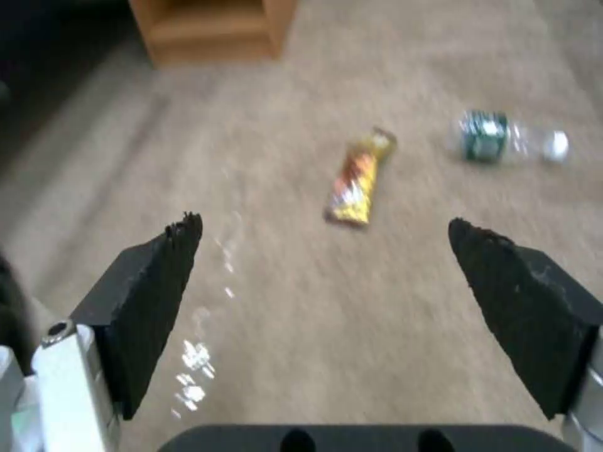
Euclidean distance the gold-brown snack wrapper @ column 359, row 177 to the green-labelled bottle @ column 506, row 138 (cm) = 24.5
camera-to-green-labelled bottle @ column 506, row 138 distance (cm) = 50.6
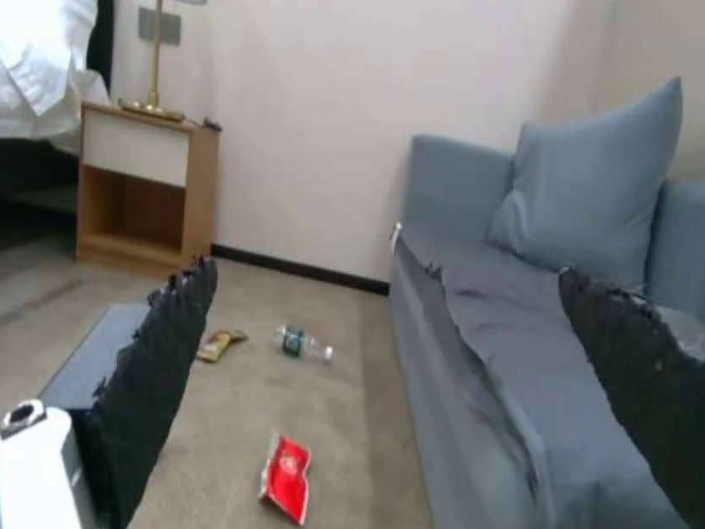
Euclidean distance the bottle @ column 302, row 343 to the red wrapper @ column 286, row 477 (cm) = 49.6
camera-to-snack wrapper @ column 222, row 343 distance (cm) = 119.0
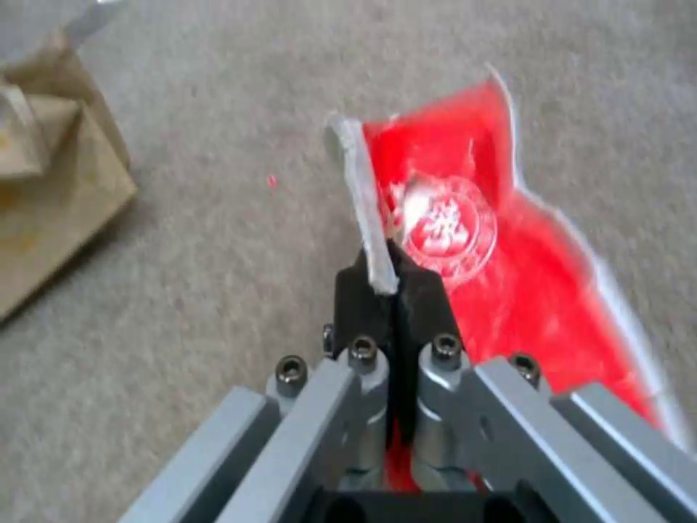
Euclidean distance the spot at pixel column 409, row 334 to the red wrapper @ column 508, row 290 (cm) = 7.7
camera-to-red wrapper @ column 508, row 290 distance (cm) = 15.4
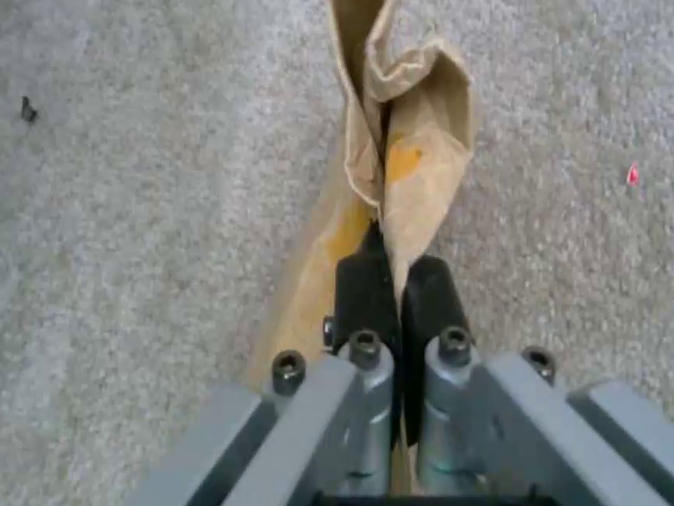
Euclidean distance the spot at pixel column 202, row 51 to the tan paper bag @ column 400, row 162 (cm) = 13.4
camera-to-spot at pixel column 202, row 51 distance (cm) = 20.5
